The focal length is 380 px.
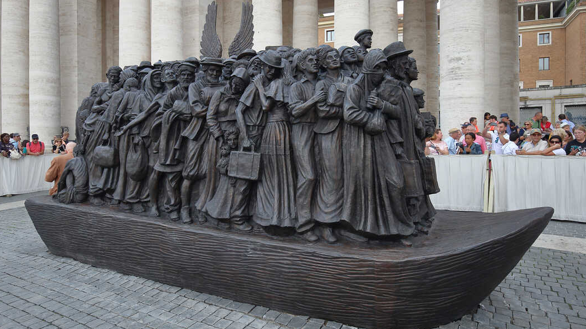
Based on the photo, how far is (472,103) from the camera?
12688 millimetres

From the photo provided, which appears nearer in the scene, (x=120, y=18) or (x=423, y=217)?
(x=423, y=217)

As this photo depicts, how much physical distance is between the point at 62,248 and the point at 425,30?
829 inches

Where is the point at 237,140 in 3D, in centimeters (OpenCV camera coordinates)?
(-65, -28, 444)

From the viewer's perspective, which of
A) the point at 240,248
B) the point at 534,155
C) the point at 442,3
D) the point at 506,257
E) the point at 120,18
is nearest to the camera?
the point at 506,257

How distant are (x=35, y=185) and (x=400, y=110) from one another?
529 inches

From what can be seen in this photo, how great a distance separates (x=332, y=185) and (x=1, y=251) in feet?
18.7

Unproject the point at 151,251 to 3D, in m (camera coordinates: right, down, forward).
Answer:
(-1.73, 1.07, 4.66)

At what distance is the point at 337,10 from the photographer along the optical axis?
1581 cm

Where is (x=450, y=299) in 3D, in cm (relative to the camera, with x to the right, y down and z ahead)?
(136, 117, 329)

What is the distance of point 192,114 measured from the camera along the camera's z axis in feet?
15.7

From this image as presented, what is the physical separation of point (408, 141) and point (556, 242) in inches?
169

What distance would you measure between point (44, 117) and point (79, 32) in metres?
5.90

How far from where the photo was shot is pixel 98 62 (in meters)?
24.2

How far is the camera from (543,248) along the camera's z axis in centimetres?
601

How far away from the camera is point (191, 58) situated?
528 centimetres

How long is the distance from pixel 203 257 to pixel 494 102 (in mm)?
15904

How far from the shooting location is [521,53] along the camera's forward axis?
39.9 m

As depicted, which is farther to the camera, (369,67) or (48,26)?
(48,26)

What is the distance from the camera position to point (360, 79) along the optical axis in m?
3.79

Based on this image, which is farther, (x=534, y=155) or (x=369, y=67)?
(x=534, y=155)

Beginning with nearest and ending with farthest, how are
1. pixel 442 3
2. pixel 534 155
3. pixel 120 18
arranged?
pixel 534 155, pixel 442 3, pixel 120 18

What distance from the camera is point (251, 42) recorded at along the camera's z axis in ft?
18.2
